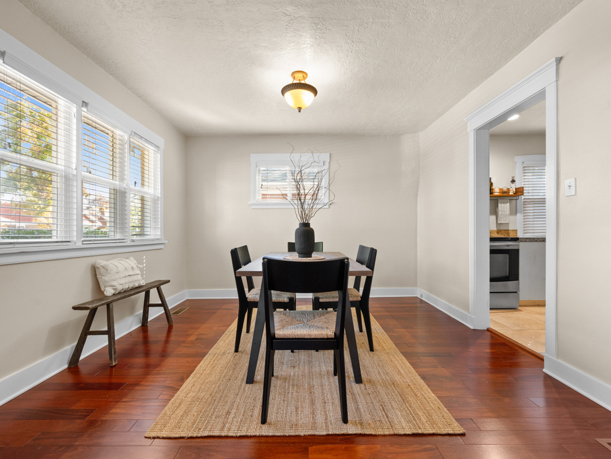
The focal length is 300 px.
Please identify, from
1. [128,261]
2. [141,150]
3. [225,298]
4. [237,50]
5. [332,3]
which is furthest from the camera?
[225,298]

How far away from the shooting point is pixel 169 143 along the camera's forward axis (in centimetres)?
424

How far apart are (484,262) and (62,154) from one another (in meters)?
4.01

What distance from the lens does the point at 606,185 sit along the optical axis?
1.85 meters

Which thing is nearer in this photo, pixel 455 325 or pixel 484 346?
pixel 484 346

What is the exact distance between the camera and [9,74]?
6.31 ft

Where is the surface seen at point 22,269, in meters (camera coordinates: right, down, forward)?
(-1.88, 0.26, 1.99)

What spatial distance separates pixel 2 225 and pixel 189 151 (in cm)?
316

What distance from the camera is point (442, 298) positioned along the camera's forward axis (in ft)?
13.2

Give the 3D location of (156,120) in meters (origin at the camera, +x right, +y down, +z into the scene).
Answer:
(-1.89, -1.37, 3.83)

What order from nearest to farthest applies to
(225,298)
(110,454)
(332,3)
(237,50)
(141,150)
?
(110,454) → (332,3) → (237,50) → (141,150) → (225,298)

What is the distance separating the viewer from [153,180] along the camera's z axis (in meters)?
3.82

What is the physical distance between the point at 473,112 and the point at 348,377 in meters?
2.91

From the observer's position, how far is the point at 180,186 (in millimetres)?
4579

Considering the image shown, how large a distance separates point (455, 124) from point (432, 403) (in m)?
3.16

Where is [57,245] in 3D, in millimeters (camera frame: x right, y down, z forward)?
(-1856, 121, 2251)

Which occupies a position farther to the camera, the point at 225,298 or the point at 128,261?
the point at 225,298

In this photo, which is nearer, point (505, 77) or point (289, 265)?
point (289, 265)

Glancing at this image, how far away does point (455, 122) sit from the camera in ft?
12.2

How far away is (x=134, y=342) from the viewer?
2868 mm

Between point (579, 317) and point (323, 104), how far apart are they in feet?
10.0

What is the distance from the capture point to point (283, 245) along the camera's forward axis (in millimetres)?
4808

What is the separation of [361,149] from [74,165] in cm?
375
